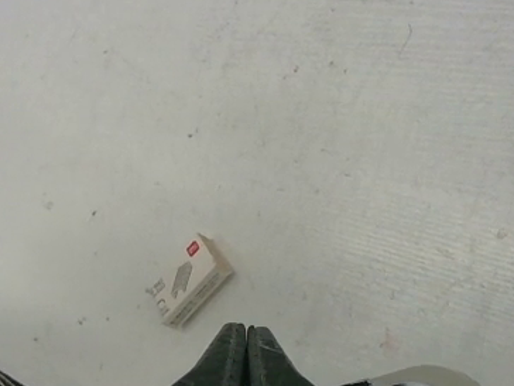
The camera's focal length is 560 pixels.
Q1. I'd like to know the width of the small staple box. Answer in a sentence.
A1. The small staple box is roughly 1.2 inches across.

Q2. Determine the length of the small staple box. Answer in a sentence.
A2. The estimated length of the small staple box is 2.1 inches.

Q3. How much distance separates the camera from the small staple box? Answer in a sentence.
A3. Looking through the camera, the small staple box is about 13.3 inches away.

